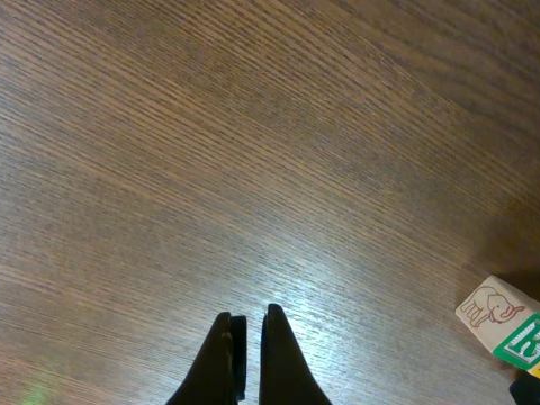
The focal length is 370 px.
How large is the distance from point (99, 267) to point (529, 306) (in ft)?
0.690

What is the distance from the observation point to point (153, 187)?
160 mm

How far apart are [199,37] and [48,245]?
0.116 m

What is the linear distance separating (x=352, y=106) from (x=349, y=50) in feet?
0.075

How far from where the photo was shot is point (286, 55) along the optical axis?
0.486ft

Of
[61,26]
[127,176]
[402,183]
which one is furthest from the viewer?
[402,183]

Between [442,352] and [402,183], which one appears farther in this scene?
[442,352]

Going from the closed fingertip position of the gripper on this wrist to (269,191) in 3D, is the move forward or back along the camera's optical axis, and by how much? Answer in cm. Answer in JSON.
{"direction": "forward", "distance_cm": 7.5}

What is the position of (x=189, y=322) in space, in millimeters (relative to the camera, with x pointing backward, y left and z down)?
(-193, 43, 64)

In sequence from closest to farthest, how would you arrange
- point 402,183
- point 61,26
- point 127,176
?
point 61,26
point 127,176
point 402,183

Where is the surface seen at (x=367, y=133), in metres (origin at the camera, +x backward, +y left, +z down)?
(-0.167, -0.043, -0.031)

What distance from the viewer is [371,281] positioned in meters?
0.201

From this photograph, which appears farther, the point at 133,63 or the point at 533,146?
the point at 533,146

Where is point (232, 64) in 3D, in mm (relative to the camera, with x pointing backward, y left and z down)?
(-146, 15, -55)

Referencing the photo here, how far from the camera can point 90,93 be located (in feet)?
0.461

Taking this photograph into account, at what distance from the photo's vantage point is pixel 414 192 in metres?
0.183

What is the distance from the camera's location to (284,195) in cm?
17.2

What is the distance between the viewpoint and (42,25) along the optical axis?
0.420 feet

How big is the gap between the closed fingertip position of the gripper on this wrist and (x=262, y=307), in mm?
104

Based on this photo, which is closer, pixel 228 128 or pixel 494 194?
pixel 228 128

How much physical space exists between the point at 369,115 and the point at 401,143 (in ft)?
0.069

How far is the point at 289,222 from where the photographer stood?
0.178 m

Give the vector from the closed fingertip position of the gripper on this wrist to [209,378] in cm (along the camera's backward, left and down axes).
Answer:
(3.2, 0.1, -0.3)

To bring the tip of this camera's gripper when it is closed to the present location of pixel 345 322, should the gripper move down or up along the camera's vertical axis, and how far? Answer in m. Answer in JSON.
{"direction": "down", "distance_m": 0.034}

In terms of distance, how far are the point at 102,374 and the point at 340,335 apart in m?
0.137

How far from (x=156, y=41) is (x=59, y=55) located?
38 millimetres

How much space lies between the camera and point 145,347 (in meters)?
0.195
